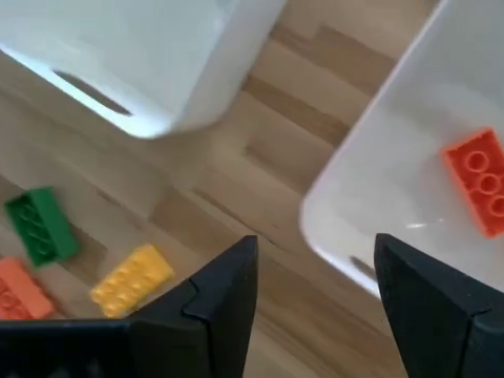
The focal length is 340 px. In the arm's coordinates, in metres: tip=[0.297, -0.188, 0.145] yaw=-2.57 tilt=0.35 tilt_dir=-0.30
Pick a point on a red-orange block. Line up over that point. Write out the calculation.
Red-orange block: at (476, 159)
Where the gripper would land: (348, 195)
Gap right in the picture ≈ 0.083 m
Gap up in the picture ≈ 0.027 m
Picture right, in the arm's axes = (cos(yaw), sin(yaw)) = (cos(-2.57), sin(-2.57)) = (-0.841, -0.541)
Picture up, in the arm's axes = (-sin(yaw), cos(yaw)) = (0.541, -0.841)
Move = gap right × picture right + gap up × picture up = 0.083 × (-0.841, -0.541) + 0.027 × (0.541, -0.841) = (-0.055, -0.068) m
Target = tip + move = (0.297, -0.188) + (-0.055, -0.068) = (0.242, -0.256) m
Distance to move = √((-0.055)² + (-0.068)²) = 0.087 m
Already lined up (within 0.02 m)? 0.087 ≥ 0.02, so no
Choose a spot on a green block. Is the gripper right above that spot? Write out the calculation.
Green block: at (35, 214)
Where the gripper would land: (348, 195)
Gap right in the picture ≈ -0.259 m
Gap up in the picture ≈ -0.020 m
Picture right, in the arm's axes = (cos(yaw), sin(yaw)) = (cos(-2.57), sin(-2.57)) = (-0.841, -0.541)
Picture up, in the arm's axes = (-sin(yaw), cos(yaw)) = (0.541, -0.841)
Move = gap right × picture right + gap up × picture up = -0.259 × (-0.841, -0.541) + (-0.020) × (0.541, -0.841) = (0.207, 0.157) m
Target = tip + move = (0.297, -0.188) + (0.207, 0.157) = (0.504, -0.031) m
Distance to move = √(0.207² + 0.157²) = 0.260 m
Lined up (within 0.02 m)? 0.260 ≥ 0.02, so no
